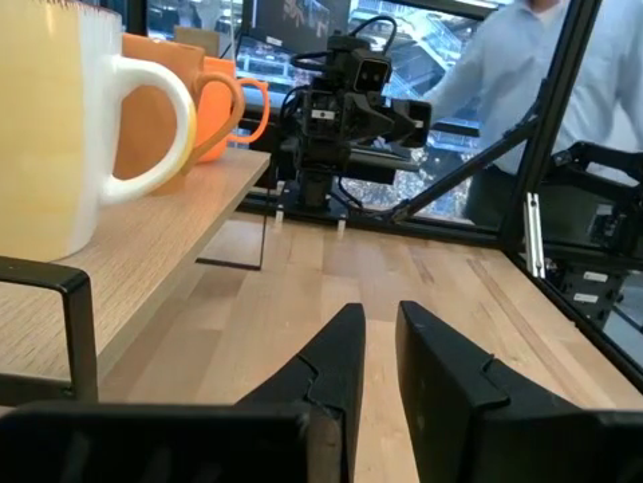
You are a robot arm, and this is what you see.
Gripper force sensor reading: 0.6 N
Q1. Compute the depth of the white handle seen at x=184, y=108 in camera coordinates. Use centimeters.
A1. Approx. 18.6 cm.

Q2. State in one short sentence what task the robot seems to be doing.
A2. The robot seems to be working with mugs on a small raised shelf.

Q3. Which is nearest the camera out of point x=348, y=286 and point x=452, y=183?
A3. Point x=348, y=286.

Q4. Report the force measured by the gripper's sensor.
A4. 0.6 N

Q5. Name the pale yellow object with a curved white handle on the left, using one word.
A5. Mug

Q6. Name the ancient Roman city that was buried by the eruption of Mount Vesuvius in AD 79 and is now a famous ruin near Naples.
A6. Pompeii

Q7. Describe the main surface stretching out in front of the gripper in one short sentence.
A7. It is a light brown wooden tabletop with visible planks.

